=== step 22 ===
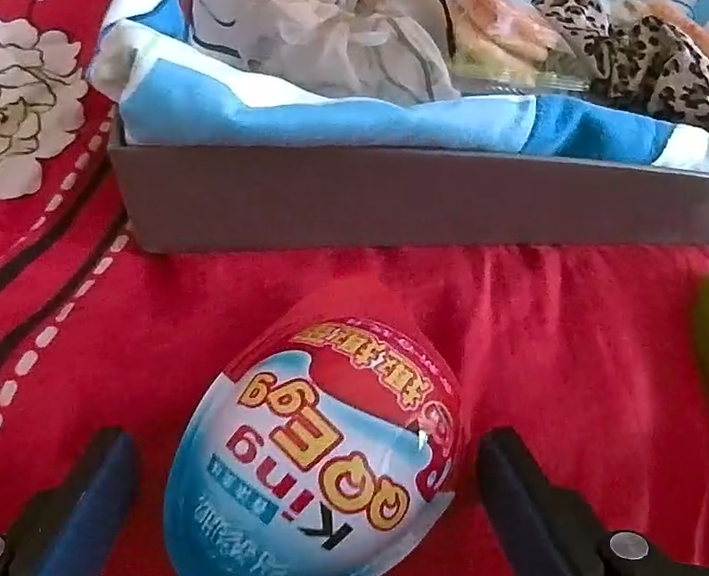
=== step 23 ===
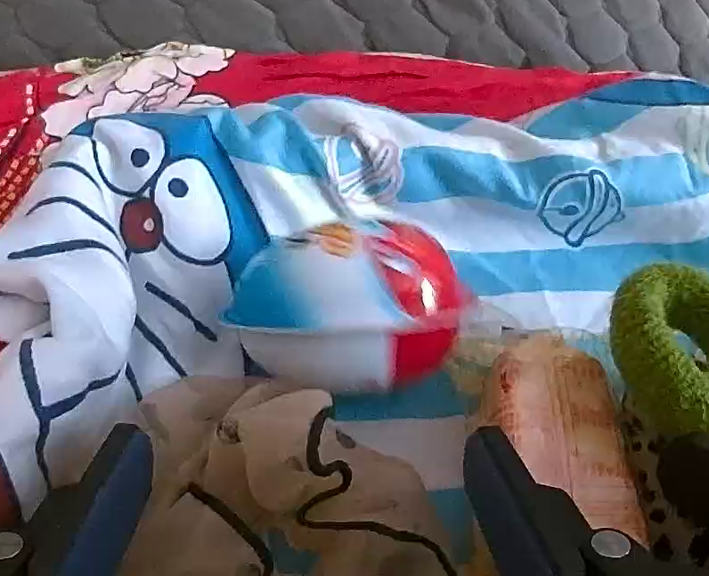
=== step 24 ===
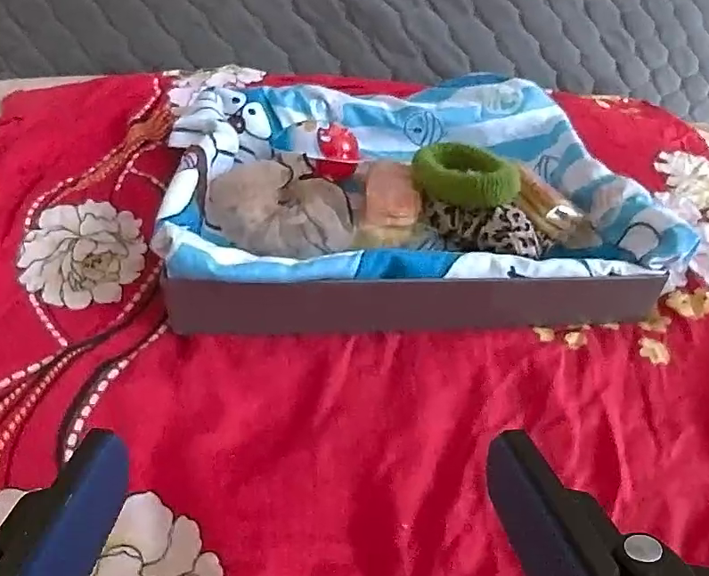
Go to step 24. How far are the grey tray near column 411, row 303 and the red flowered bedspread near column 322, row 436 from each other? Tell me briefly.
Approximately 8.7 cm.
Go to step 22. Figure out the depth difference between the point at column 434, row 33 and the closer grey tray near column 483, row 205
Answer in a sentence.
It's 3.7 cm farther away.
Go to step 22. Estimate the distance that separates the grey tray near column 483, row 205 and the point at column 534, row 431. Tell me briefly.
Estimated: 6.0 cm.
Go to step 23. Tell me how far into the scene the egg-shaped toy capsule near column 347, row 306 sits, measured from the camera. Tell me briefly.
About 13.2 cm.
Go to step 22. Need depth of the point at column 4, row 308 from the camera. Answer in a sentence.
The point at column 4, row 308 sits about 11.9 cm away.
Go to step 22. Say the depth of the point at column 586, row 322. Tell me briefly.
Roughly 14.9 cm from the viewpoint.
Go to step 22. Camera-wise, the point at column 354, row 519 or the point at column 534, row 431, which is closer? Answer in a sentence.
The point at column 354, row 519 is closer.
